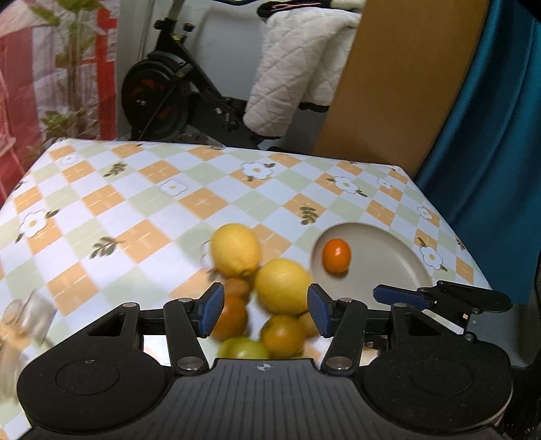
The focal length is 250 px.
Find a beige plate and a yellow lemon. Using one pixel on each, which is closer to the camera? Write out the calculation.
Beige plate: at (380, 259), depth ~ 34.4 cm
Yellow lemon: at (235, 248), depth ~ 25.2 cm
Compare the depths: 25.2 < 34.4
Answer: yellow lemon
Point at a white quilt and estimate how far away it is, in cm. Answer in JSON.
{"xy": [307, 45], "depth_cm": 60.6}
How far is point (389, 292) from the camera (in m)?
0.214
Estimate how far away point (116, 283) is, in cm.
24.2
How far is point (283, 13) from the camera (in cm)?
64.6
